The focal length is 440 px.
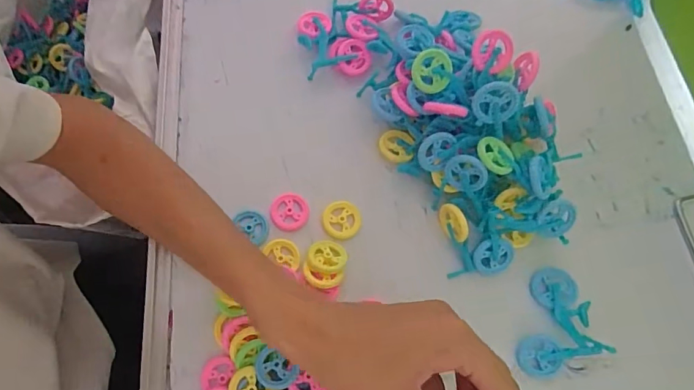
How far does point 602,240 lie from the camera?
37.2cm

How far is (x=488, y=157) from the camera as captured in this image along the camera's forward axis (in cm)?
32.2

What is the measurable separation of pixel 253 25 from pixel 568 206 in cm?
29.3

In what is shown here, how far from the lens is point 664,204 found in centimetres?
39.1

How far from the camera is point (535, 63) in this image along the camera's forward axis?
1.129 ft

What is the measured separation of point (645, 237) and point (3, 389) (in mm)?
496

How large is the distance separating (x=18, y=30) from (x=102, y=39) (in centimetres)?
24.7

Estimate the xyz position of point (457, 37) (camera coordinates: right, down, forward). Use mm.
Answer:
(88, -130, 384)

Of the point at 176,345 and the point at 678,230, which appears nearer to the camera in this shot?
the point at 176,345

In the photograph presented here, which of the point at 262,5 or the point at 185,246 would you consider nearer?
the point at 185,246

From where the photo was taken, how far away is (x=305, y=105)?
0.379 meters

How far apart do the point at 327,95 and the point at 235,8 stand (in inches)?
4.74

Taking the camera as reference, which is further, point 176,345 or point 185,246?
point 176,345

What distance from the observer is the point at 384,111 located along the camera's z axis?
13.93 inches

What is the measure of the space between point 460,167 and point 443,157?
14 mm

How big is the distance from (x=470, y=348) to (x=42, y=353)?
309mm

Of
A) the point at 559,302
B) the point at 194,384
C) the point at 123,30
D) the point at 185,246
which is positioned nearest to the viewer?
the point at 185,246

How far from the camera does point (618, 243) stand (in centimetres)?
37.4

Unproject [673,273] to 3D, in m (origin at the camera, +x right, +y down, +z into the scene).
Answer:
(0.249, 0.062, 0.376)

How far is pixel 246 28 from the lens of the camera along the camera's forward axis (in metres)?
0.390

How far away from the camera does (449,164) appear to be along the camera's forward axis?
0.329 m

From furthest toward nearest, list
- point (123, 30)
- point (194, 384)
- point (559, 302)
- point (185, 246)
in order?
point (123, 30), point (559, 302), point (194, 384), point (185, 246)

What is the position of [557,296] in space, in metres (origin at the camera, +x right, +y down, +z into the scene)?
(0.151, 0.075, 0.342)
